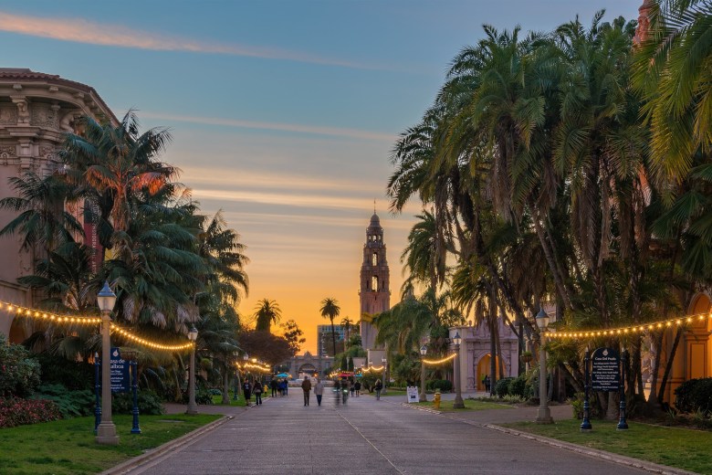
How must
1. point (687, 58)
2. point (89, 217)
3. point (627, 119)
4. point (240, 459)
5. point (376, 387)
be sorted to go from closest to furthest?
point (687, 58)
point (240, 459)
point (627, 119)
point (89, 217)
point (376, 387)

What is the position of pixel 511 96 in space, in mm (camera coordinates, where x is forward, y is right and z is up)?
(34375, 4996, 4527)

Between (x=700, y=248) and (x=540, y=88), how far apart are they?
25.4 ft

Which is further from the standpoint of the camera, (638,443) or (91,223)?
(91,223)

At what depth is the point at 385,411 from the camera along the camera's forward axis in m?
50.6

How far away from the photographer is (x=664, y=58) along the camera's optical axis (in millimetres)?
17109

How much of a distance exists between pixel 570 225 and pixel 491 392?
29341 mm

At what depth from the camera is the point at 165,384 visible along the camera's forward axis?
52.3 meters

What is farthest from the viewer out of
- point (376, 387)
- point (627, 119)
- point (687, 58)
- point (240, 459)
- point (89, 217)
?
point (376, 387)

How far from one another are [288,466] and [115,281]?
20335 mm

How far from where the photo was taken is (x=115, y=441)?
25.3m

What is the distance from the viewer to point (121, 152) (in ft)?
133

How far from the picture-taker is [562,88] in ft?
108

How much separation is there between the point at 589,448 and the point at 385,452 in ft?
15.2

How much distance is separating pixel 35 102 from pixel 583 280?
25897 mm

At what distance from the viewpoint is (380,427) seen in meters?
34.2

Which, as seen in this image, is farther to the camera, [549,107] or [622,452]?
[549,107]

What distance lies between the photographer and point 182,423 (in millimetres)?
36438

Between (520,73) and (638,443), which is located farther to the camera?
(520,73)

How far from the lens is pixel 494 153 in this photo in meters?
35.9

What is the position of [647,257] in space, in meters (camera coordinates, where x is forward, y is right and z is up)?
(33.91, 9.23, -0.62)

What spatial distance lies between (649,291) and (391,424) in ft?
32.4

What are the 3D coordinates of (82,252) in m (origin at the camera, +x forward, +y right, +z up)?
(42.00, -10.72, -0.59)
